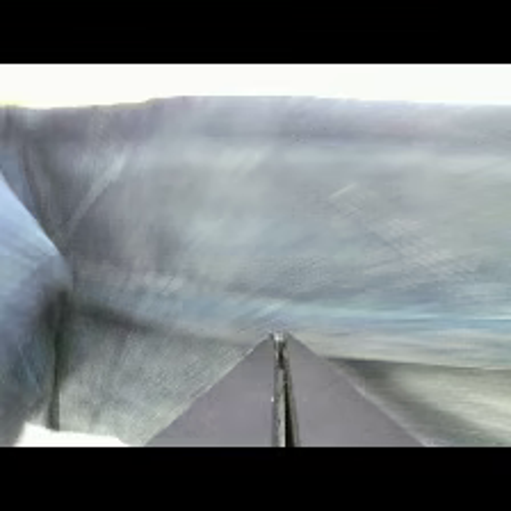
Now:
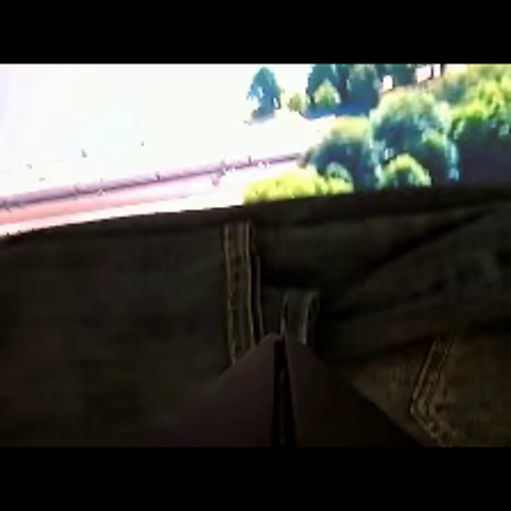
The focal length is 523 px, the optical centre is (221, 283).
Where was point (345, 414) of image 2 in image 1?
on the gripper
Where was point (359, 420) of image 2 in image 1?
on the gripper
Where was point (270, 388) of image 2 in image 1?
on the gripper
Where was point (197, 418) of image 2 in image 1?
on the gripper
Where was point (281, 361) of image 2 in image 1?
on the gripper
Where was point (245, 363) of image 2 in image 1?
on the gripper
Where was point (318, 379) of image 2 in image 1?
on the gripper
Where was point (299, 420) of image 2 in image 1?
on the gripper
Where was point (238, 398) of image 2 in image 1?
on the gripper
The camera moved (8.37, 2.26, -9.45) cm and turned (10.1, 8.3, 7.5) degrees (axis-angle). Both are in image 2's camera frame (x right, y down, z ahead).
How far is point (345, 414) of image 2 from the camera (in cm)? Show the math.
Match in image 1: it moves with the camera, so can't triangulate
Depth by eye ≈ 11.1 cm
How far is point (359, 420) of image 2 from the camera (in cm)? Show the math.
Match in image 1: it moves with the camera, so can't triangulate
Depth by eye ≈ 10.8 cm
